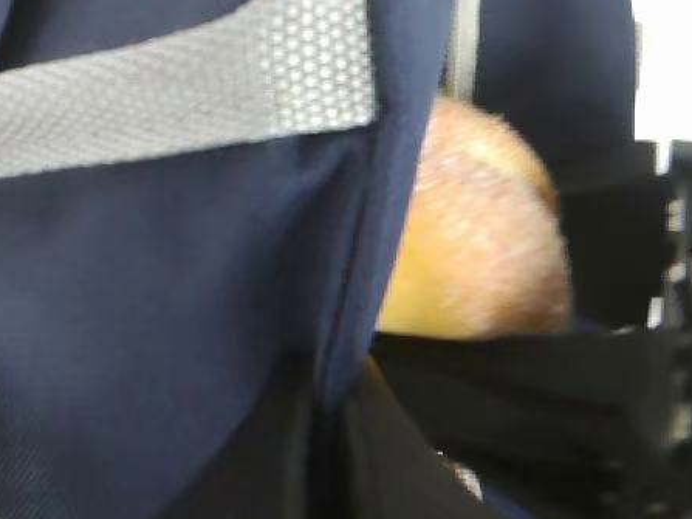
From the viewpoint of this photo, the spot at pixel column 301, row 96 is 9.5 cm away.
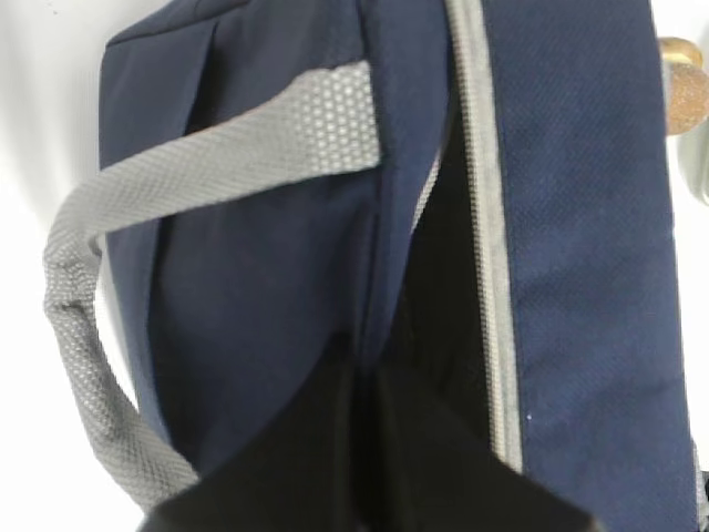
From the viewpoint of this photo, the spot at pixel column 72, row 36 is 25.3 cm away.
